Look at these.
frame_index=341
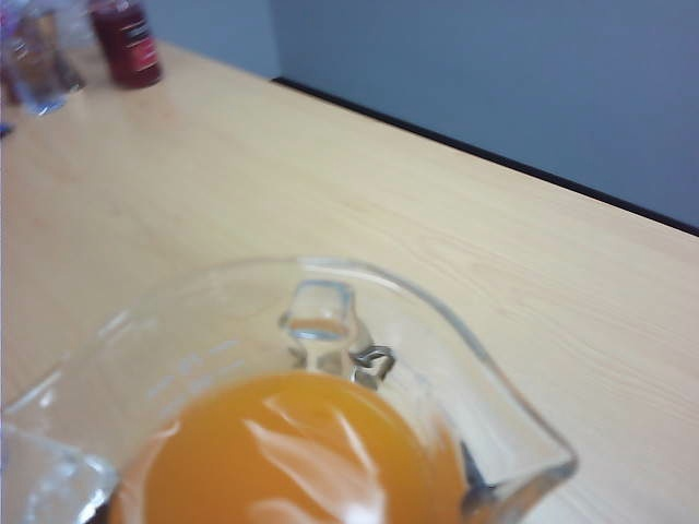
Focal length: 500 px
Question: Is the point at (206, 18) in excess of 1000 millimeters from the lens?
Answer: yep

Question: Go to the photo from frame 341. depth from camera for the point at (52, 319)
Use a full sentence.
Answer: The distance from the camera to the point at (52, 319) is 478 millimeters.

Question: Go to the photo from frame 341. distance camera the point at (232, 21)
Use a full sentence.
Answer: The point at (232, 21) sits 2157 millimeters from the camera.

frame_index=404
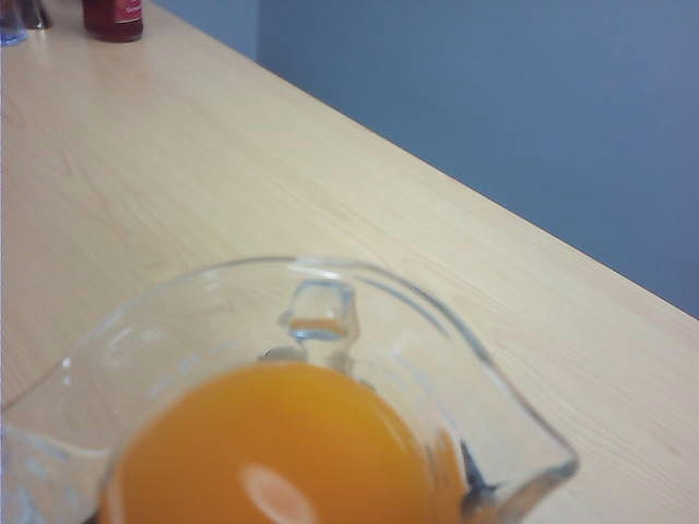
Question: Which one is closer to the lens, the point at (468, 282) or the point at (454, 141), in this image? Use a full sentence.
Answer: For the point at (468, 282) versus the point at (454, 141), closer to the camera is the point at (468, 282).

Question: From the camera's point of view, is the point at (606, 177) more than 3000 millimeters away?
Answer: nope

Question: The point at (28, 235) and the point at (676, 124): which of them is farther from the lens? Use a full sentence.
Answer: Checking the point at (28, 235) against the point at (676, 124), the farther from the camera turns out to be the point at (676, 124).

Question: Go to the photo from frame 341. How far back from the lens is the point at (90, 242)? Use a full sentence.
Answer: The distance between the lens and the point at (90, 242) is 562 millimeters.

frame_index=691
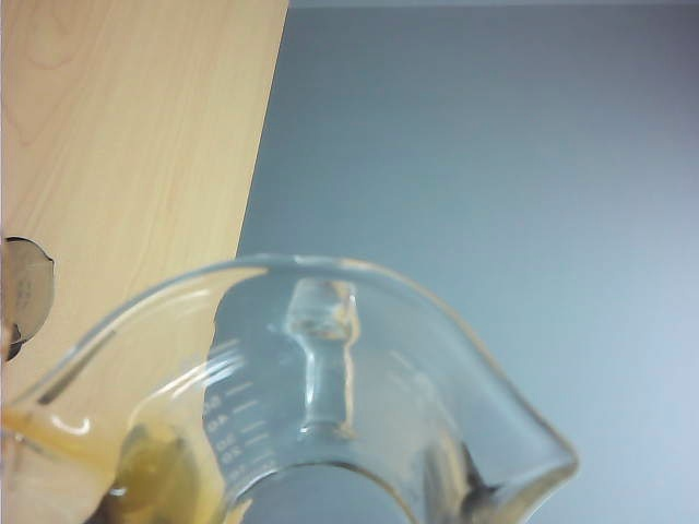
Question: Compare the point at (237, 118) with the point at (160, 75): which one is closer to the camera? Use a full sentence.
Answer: Checking the point at (237, 118) against the point at (160, 75), the one with less depth is the point at (160, 75).

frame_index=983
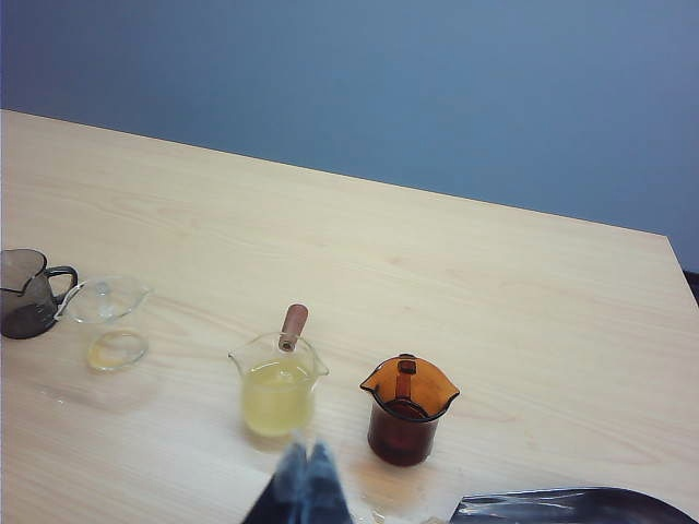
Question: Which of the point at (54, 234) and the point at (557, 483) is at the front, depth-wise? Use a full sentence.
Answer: Of the point at (54, 234) and the point at (557, 483), the camera is closer to the point at (557, 483).

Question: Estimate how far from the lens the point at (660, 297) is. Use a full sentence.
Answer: The distance from the camera to the point at (660, 297) comes out to 578 millimeters.

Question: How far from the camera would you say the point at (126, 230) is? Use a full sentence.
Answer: The point at (126, 230) is at a depth of 596 millimeters.

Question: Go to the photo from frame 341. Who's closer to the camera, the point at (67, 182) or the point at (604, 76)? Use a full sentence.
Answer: Of the point at (67, 182) and the point at (604, 76), the one in front from the camera's view is the point at (67, 182).

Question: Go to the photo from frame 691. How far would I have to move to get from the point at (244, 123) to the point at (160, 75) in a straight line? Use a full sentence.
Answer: The Euclidean distance from the point at (244, 123) to the point at (160, 75) measures 217 millimeters.

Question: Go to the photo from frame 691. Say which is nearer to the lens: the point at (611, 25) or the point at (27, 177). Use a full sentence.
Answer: Between the point at (611, 25) and the point at (27, 177), the lens is nearest to the point at (27, 177).

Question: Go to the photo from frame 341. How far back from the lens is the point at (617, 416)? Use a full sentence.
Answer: Looking through the camera, the point at (617, 416) is about 388 millimeters away.

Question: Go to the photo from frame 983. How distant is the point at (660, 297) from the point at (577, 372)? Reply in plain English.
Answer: Straight-line distance, the point at (577, 372) to the point at (660, 297): 188 millimeters.

